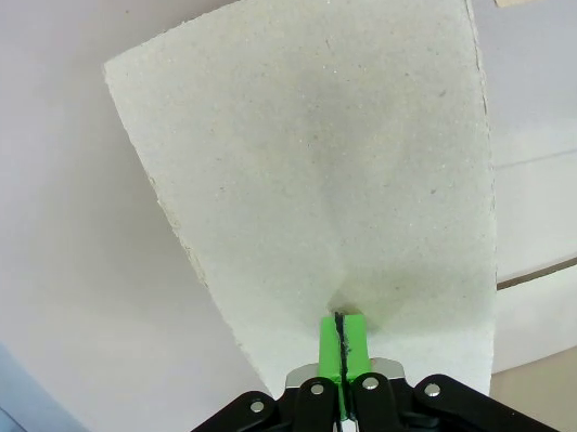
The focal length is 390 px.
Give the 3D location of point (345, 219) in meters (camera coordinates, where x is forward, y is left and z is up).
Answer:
(0.126, -0.018, -0.001)

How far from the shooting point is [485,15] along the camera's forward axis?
169 millimetres

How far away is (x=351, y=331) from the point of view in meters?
0.13

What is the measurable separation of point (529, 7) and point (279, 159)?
0.17 meters

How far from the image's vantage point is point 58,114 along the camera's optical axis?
0.705ft

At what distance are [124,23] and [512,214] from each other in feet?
0.86

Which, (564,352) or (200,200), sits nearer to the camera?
(200,200)

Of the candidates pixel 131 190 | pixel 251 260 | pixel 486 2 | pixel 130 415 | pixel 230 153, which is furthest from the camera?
pixel 130 415

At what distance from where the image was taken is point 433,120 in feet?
0.34

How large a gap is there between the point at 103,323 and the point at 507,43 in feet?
1.20

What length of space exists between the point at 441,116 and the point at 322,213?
1.90 inches

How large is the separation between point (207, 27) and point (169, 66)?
0.66 inches

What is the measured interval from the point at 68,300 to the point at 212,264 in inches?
9.27

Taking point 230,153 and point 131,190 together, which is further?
point 131,190

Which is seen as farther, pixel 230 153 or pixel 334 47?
pixel 230 153

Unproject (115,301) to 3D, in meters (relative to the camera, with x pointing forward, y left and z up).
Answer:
(0.296, 0.142, -0.069)

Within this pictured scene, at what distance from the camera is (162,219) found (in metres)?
0.25

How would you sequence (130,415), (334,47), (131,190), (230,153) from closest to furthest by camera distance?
(334,47) → (230,153) → (131,190) → (130,415)

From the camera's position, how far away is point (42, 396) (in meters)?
2.12

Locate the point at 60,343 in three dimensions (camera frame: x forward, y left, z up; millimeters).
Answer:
(340, 234, -129)

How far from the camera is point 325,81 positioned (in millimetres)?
104

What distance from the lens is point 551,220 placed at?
0.23 m

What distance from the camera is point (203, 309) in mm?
291
